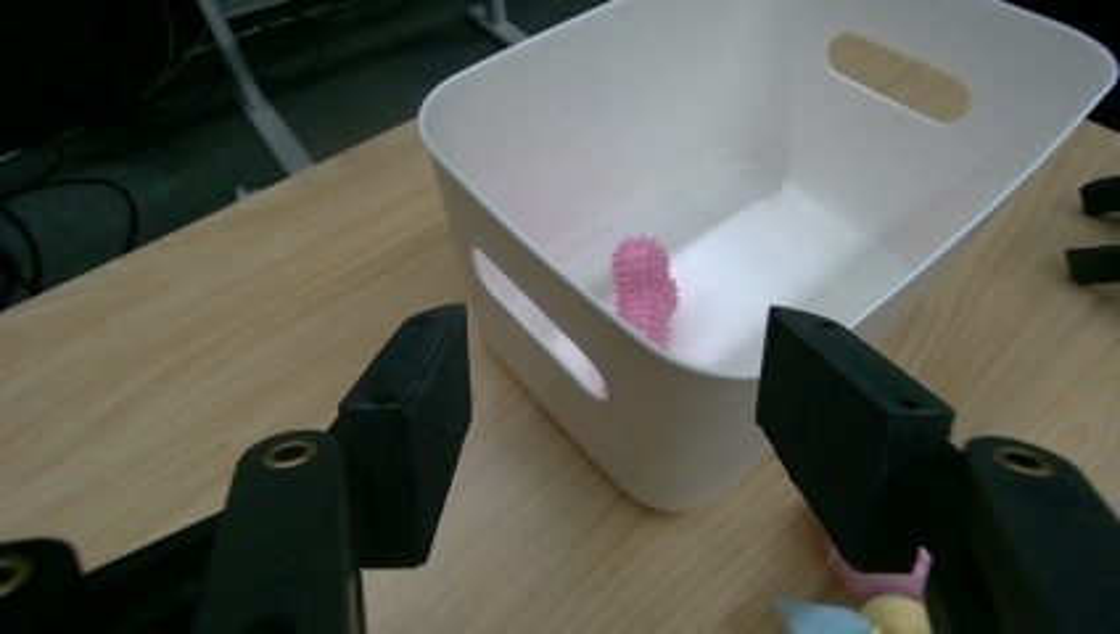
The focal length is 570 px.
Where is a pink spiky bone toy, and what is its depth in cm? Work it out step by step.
Position in the image: (643, 281)
Opposite edges: (615, 296), (675, 289)
Span in the image = sqrt((675 - 615)^2 + (296 - 289)^2) = 60 px
Actual span: about 3.2 cm
Distance from the camera = focal length * actual span / span in the image = 570 * 3.2 / 60 = 30.4 cm
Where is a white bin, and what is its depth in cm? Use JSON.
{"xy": [669, 125], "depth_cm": 35.2}
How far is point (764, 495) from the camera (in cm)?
28.0
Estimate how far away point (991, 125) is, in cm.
28.5
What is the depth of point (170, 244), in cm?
38.4
